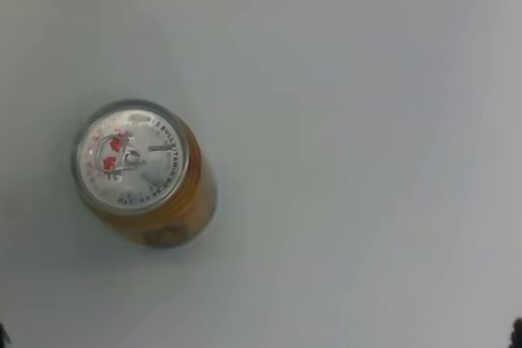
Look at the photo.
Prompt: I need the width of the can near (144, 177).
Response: Roughly 6.1 cm.

